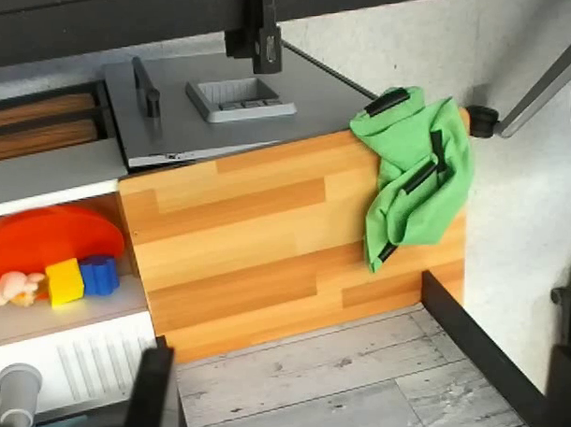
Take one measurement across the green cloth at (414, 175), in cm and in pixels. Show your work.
True size ≈ 16.2 cm
Edges: (406, 100), (423, 244)
Apparent size = √((423 − 406)² + (244 − 100)²) = 145 px
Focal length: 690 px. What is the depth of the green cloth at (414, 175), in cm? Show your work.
Depth = focal length × true size ÷ apparent size = 690 × 16.2 ÷ 145 = 77.1 cm
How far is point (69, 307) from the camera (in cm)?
83.2
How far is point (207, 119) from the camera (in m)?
0.867
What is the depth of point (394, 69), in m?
1.339
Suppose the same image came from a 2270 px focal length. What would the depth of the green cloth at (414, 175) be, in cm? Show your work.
Depth = focal length × true size ÷ apparent size = 2270 × 16.2 ÷ 145 = 253.6 cm
